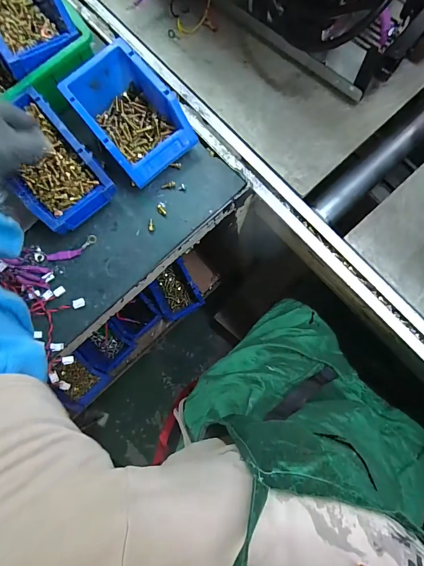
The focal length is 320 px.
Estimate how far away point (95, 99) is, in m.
0.41
